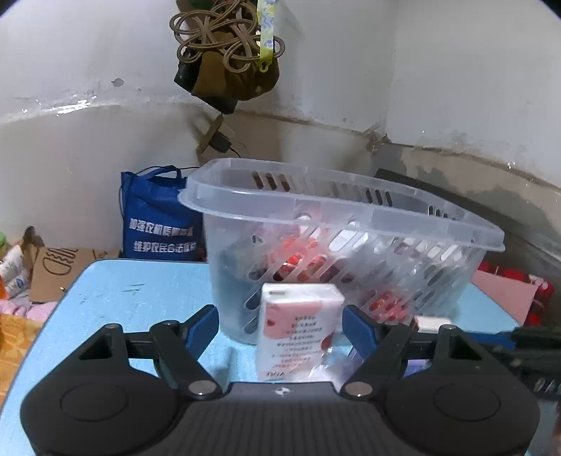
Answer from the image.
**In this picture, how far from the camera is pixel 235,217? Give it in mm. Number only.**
153

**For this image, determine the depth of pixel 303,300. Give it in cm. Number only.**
15.8

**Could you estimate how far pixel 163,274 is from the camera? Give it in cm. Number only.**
28.1

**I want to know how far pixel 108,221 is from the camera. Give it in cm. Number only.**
72.1

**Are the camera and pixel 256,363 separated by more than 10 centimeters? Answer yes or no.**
yes

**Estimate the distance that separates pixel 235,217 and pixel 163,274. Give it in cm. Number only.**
17.8

